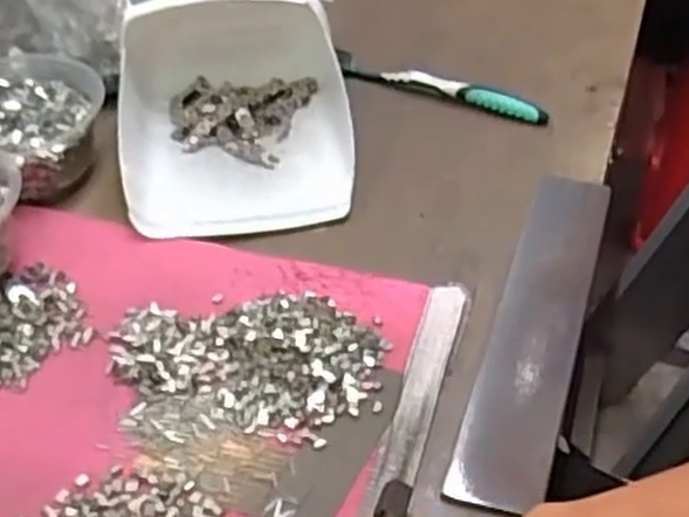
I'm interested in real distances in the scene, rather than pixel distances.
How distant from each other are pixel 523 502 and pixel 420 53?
0.377 m

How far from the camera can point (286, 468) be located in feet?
1.472

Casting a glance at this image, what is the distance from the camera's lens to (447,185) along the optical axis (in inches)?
23.69

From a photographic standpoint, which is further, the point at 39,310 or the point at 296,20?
the point at 296,20

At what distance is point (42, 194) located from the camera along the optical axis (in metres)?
0.597

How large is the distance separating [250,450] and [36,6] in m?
0.400

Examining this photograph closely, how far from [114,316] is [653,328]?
0.790m

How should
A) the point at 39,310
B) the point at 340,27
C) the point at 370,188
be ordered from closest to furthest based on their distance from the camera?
the point at 39,310 → the point at 370,188 → the point at 340,27

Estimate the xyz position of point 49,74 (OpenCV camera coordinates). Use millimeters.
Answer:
(-207, -130, 639)

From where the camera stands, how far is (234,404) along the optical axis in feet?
1.550

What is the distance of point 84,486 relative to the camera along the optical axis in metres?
0.448

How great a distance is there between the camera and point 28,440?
1.545 feet

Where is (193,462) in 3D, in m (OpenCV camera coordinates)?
(-0.076, 0.104, 0.456)

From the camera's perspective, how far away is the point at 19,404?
48.7cm

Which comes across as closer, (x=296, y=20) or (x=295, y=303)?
(x=295, y=303)

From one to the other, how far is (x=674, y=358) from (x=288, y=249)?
755 millimetres

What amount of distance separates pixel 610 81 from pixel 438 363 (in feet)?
0.987

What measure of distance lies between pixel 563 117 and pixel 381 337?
24.6 cm

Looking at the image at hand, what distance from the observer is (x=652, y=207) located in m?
1.419

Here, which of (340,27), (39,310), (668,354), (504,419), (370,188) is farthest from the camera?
(668,354)

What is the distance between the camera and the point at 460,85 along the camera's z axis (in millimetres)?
651

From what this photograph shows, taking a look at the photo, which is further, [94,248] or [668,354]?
[668,354]

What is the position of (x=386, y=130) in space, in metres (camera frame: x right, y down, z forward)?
(0.031, -0.092, 0.640)
